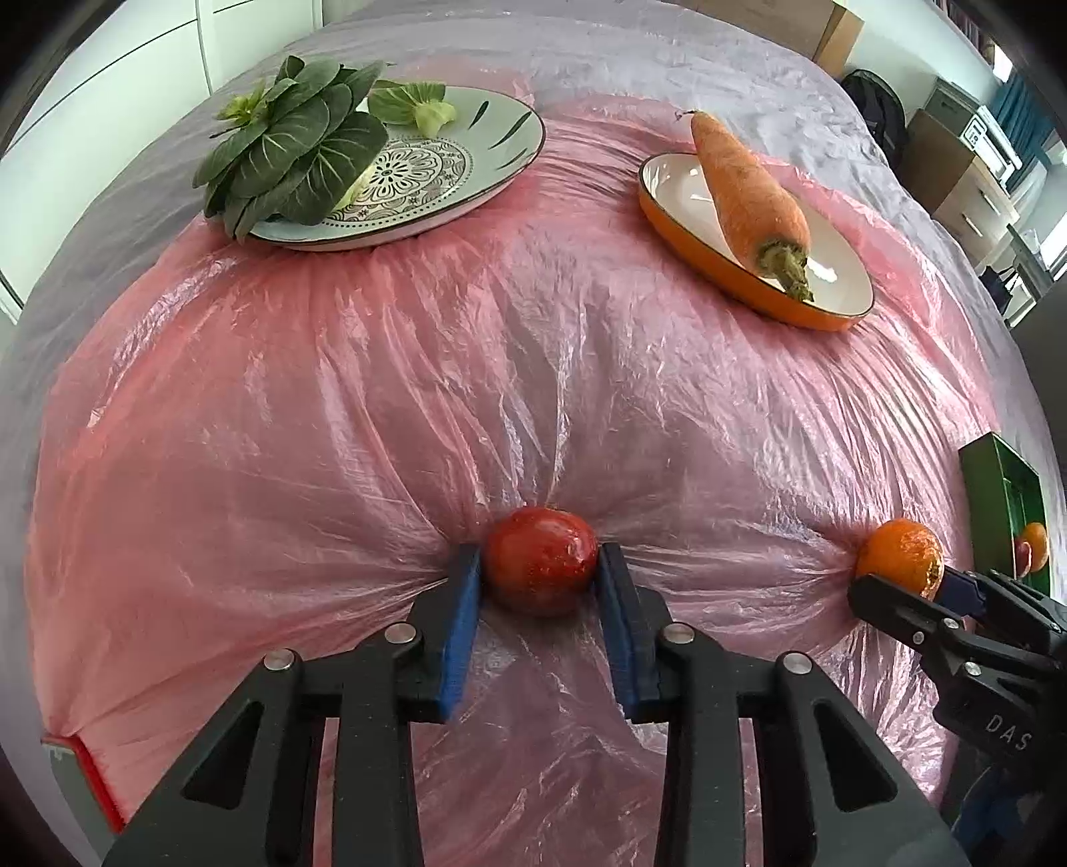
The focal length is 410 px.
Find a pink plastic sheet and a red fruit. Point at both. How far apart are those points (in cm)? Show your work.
Pink plastic sheet: at (275, 437), depth ≈ 11.1 cm
Red fruit: at (539, 555), depth ≈ 10.5 cm
Offset across the image ≈ 8.9 cm
Depth offset = 11.1 - 10.5 = 0.6 cm
Distance = √(offset across the image² + depth offset²) = √(8.9² + 0.6²) = 8.9 cm
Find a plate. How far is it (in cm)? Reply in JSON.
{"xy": [424, 182], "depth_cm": 20.1}
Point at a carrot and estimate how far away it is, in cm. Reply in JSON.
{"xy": [765, 227], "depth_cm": 16.0}
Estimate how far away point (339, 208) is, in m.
0.17
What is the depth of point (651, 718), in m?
0.06
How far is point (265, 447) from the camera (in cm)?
10.9
